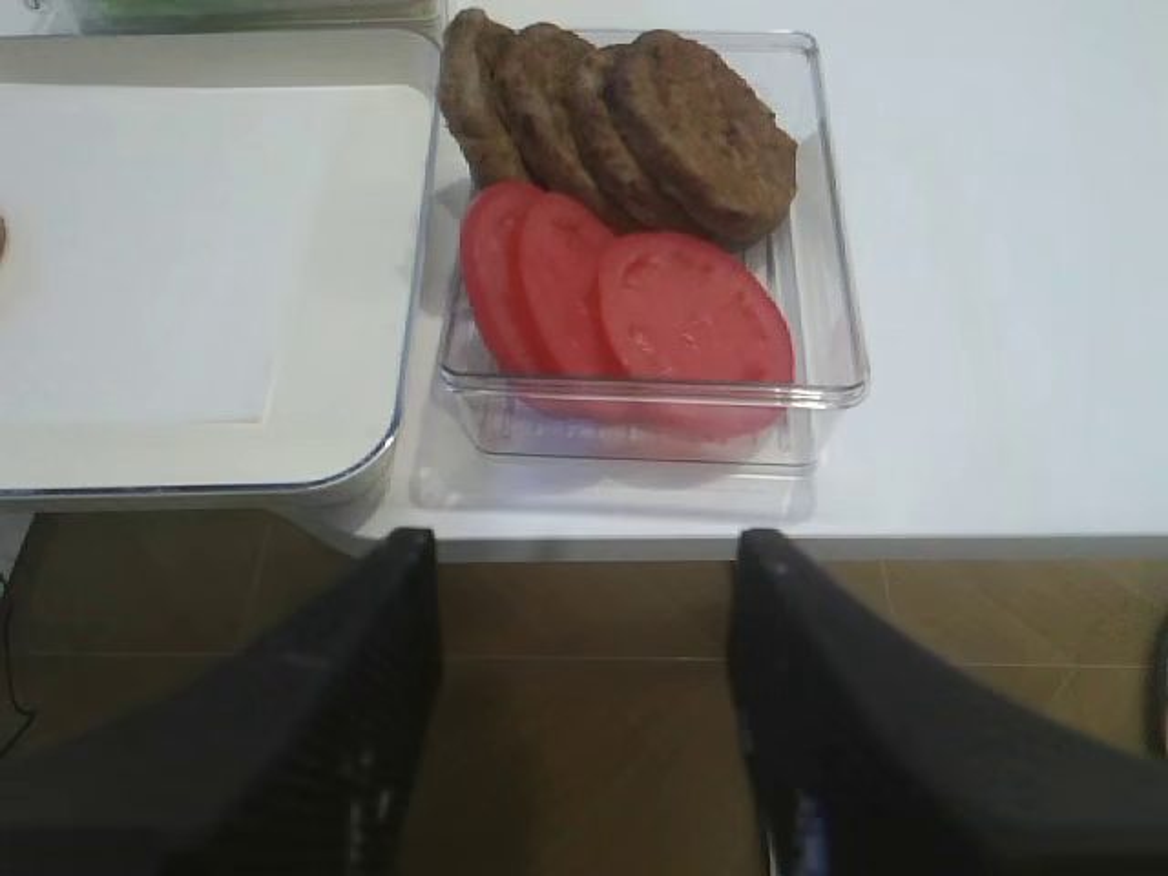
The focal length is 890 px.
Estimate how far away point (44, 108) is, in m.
0.42
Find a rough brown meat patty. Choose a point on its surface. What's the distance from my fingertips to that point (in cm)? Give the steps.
Where the fingertips would meet: at (585, 593), depth ≈ 12.2 cm
Rough brown meat patty: at (696, 126), depth ≈ 34.1 cm
Forward = object depth - fingertip depth = 34.1 - 12.2 = 21.9 cm
Right of the fingertips ≈ 4.1 cm
Down from the fingertips ≈ -13.3 cm
Straight-line distance = sqrt(forward^2 + right^2 + down^2) = sqrt(21.9^2 + 4.1^2 + (-13.3)^2) = 25.9 cm
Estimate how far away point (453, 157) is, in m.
0.41
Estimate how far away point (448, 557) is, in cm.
30.5
